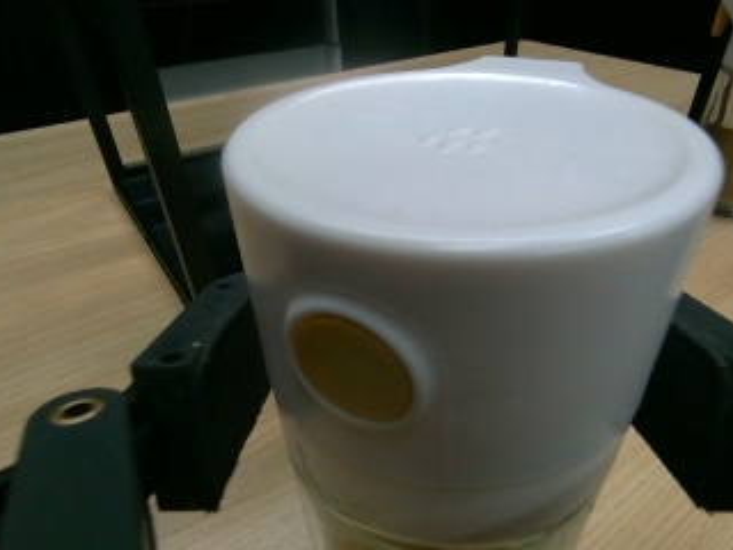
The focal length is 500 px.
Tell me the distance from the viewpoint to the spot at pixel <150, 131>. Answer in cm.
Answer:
16.5
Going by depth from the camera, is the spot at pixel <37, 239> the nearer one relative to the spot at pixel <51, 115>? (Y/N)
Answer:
Y
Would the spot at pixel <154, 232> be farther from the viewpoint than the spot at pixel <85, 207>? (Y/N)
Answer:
N
